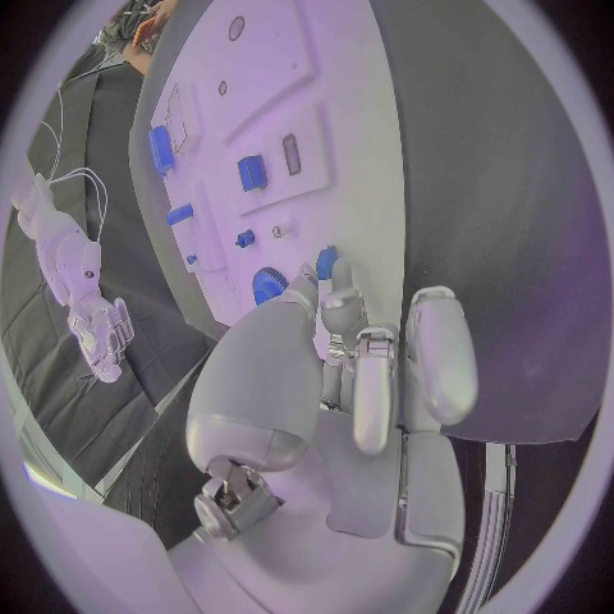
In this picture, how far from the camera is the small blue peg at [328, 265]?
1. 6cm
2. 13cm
2. 13cm
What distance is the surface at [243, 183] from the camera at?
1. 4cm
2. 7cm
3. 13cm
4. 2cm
3. 13cm
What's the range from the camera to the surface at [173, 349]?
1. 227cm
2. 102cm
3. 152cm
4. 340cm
2. 102cm
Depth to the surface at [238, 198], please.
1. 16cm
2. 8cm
1. 16cm
